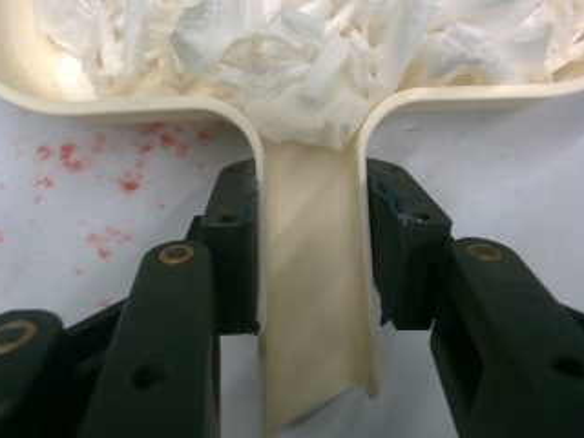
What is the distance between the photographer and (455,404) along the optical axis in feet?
0.21

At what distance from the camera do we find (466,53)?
0.293 feet

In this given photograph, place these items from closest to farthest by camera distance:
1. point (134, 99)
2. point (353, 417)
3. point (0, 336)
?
point (0, 336), point (134, 99), point (353, 417)

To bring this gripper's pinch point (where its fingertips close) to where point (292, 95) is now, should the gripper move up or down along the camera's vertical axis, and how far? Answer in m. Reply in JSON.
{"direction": "up", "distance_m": 0.023}

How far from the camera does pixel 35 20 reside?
0.10 metres

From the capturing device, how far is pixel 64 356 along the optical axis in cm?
5.1

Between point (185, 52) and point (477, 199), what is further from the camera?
point (477, 199)

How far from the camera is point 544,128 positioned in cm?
11.1

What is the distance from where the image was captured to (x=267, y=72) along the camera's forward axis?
0.09 metres

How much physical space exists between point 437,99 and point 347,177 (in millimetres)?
26

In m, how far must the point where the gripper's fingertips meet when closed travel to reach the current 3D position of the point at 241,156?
0.02

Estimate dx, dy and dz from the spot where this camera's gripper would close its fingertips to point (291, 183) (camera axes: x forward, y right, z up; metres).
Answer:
(-0.009, -0.004, 0.004)

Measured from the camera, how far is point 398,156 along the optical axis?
112 mm

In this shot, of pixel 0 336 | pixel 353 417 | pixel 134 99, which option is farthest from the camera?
pixel 353 417

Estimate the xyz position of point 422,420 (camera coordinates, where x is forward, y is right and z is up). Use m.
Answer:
(0.113, 0.037, -0.058)

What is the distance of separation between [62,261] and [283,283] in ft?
0.23

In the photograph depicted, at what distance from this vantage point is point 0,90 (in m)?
0.09

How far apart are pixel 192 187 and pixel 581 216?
0.361 ft

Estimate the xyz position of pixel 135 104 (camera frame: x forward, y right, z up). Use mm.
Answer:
(86, -34, 25)

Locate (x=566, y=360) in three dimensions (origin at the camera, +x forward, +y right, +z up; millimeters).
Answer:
(47, 32, -17)

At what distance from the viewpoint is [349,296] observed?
96mm

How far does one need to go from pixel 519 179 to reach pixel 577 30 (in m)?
0.04

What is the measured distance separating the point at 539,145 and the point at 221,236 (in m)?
0.10

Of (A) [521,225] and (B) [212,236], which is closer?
(B) [212,236]

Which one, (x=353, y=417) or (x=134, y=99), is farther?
(x=353, y=417)

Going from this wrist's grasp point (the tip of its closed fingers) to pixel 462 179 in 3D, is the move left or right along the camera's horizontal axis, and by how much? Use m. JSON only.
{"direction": "right", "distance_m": 0.044}

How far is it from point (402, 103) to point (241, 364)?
0.270ft
